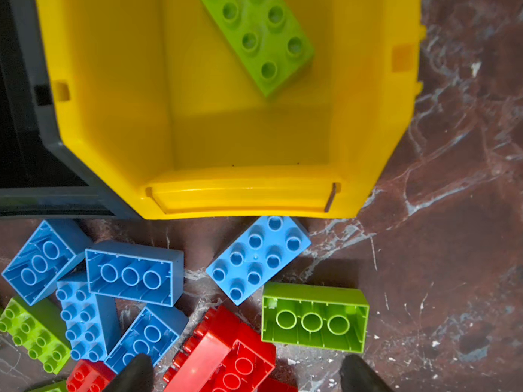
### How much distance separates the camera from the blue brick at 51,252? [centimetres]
18.6 centimeters

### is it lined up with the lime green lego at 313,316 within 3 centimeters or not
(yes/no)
no

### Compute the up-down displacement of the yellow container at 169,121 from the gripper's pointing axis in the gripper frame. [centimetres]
6.8 centimeters up

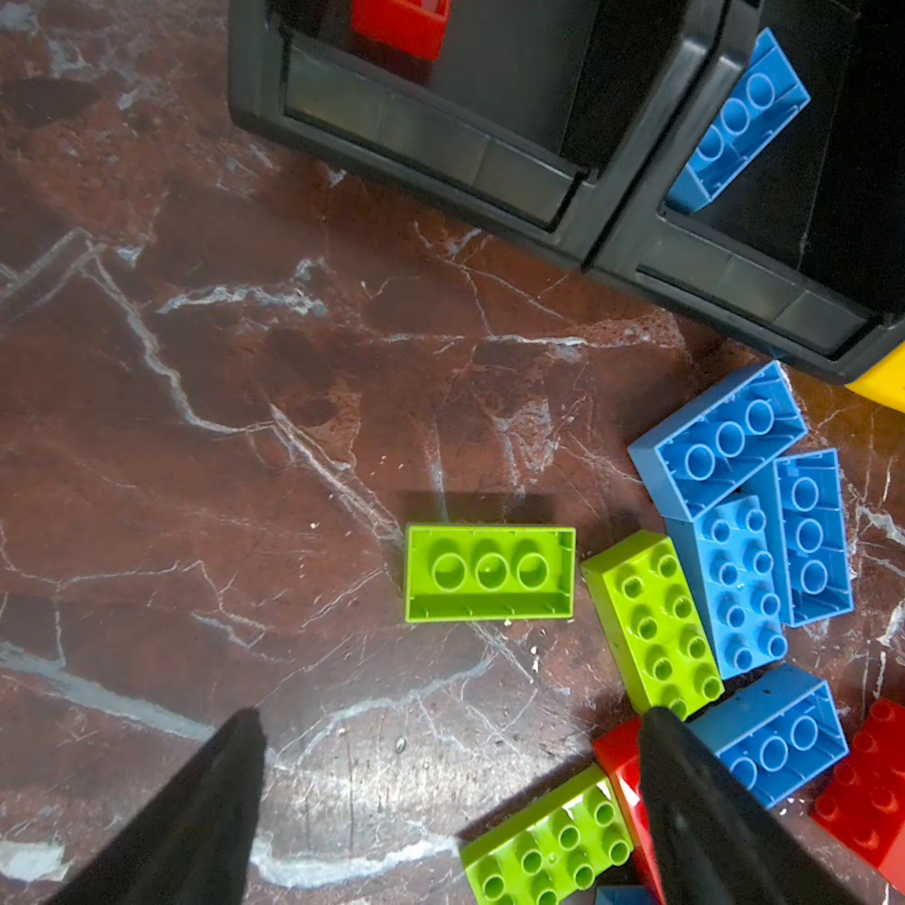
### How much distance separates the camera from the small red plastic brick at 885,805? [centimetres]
21.2 centimeters

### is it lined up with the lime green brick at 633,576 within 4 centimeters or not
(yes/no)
no

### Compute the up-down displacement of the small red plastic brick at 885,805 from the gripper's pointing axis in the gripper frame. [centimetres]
13.3 centimeters down

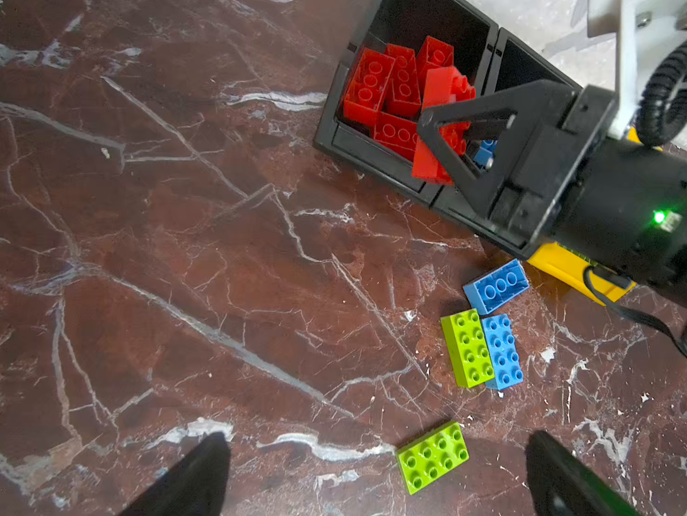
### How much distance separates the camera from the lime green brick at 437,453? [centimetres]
27.6 centimeters

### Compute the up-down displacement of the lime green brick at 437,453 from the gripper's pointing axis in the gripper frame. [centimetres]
16.9 centimeters down

